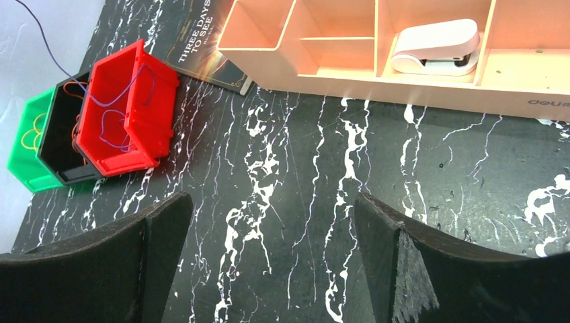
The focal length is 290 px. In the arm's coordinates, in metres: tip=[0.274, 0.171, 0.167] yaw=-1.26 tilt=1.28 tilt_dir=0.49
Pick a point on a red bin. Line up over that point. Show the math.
Red bin: at (109, 132)
Going straight down, the gripper lands at: (358, 232)
Error right in the image ≈ -0.371 m
Error up in the image ≈ 0.176 m
Image right, in the arm's axes = (cos(yaw), sin(yaw)) = (cos(-1.26), sin(-1.26)) = (0.306, -0.952)
Image up, in the arm's axes = (-sin(yaw), cos(yaw)) = (0.952, 0.306)
Move = error right × image right + error up × image up = -0.371 × (0.306, -0.952) + 0.176 × (0.952, 0.306) = (0.054, 0.407) m
Goal = tip + move = (0.274, 0.171) + (0.054, 0.407) = (0.328, 0.578) m
Length of the move = √(0.054² + 0.407²) = 0.411 m
Already lined up (within 0.02 m)? 0.411 ≥ 0.02, so no
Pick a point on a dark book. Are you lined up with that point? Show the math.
Dark book: at (195, 58)
Going straight down, the gripper lands at: (358, 232)
Error right in the image ≈ -0.228 m
Error up in the image ≈ 0.282 m
Image right, in the arm's axes = (cos(yaw), sin(yaw)) = (cos(-1.26), sin(-1.26)) = (0.306, -0.952)
Image up, in the arm's axes = (-sin(yaw), cos(yaw)) = (0.952, 0.306)
Move = error right × image right + error up × image up = -0.228 × (0.306, -0.952) + 0.282 × (0.952, 0.306) = (0.199, 0.303) m
Goal = tip + move = (0.274, 0.171) + (0.199, 0.303) = (0.473, 0.474) m
Length of the move = √(0.199² + 0.303²) = 0.363 m
Lined up (within 0.02 m)? 0.363 ≥ 0.02, so no
